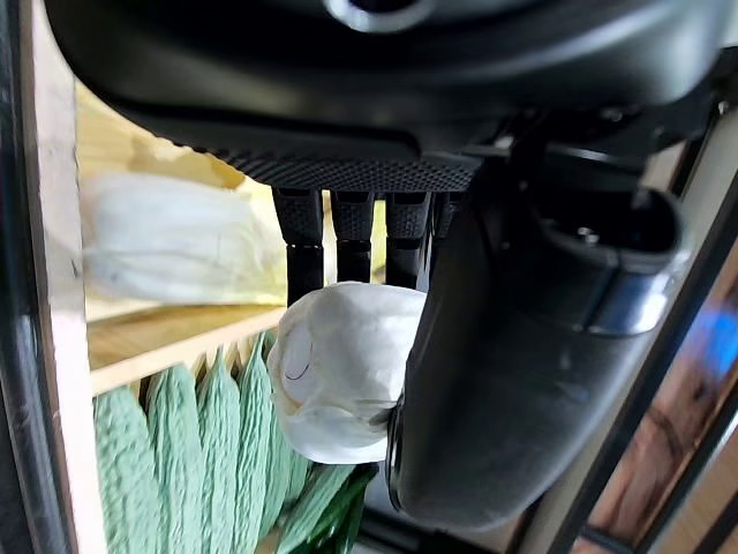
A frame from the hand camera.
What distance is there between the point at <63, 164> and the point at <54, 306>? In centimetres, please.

approx. 6.3 cm

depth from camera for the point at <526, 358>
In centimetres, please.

approx. 4.8 cm

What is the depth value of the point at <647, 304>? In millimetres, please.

approx. 44 mm

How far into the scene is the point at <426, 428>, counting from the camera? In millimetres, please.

approx. 64 mm

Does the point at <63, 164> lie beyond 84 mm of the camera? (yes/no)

yes

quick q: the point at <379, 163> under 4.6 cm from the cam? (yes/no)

no

